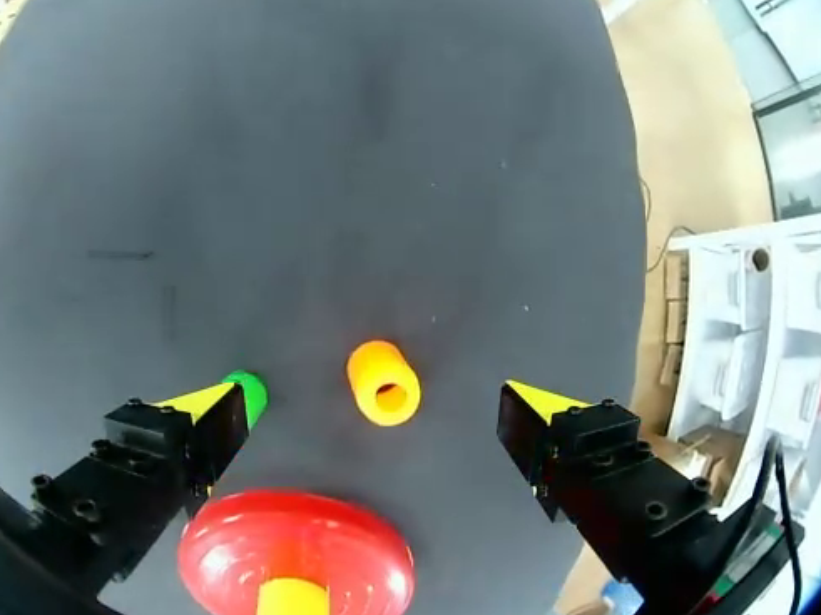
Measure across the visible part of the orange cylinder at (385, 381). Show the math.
Real span ≈ 2.8 cm
Opposite edges: (355, 400), (411, 366)
Span in pixels = √((411 − 355)² + (400 − 366)²) = 66 px
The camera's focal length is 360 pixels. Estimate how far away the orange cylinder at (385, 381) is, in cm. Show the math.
Depth = focal length × real span ÷ span in pixels = 360 × 2.8 ÷ 66 = 15.3 cm
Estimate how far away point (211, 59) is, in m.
0.185
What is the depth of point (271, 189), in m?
0.188
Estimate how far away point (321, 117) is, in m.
0.192
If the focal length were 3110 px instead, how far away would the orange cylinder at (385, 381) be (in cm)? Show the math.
Depth = focal length × real span ÷ span in pixels = 3110 × 2.8 ÷ 66 = 131.9 cm
